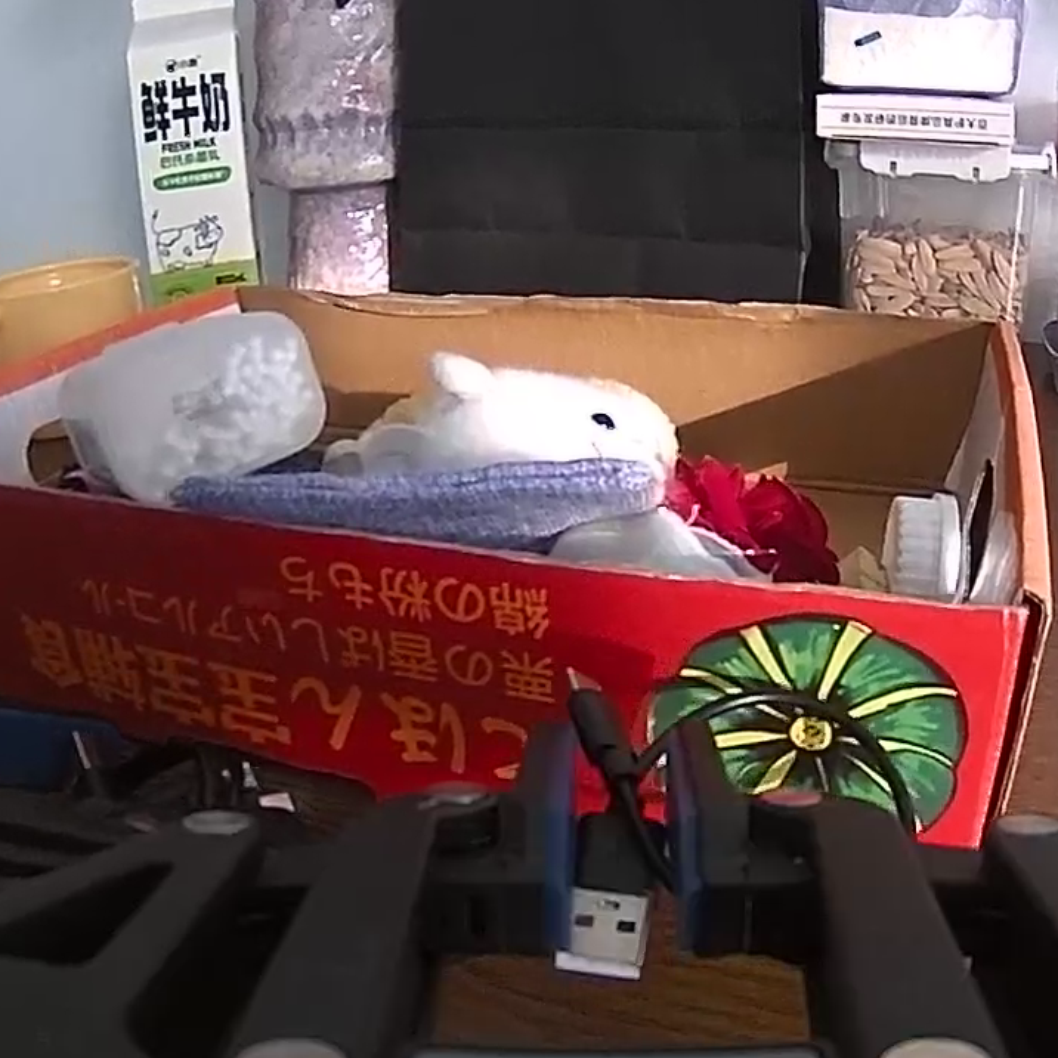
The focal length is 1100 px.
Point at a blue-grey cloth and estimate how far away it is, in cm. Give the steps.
Position in the image: (513, 504)
Opposite edges: (234, 518), (661, 500)
Size in the image = sqrt((661 - 234)**2 + (518 - 500)**2) = 427 px
True size ~ 8.8 cm
Depth = focal length * true size / size in the image = 1100 * 8.8 / 427 = 22.7 cm
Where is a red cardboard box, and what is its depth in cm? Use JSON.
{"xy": [390, 664], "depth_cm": 21.9}
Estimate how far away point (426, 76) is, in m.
0.631
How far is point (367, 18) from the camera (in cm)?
62.8
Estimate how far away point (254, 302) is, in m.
0.464
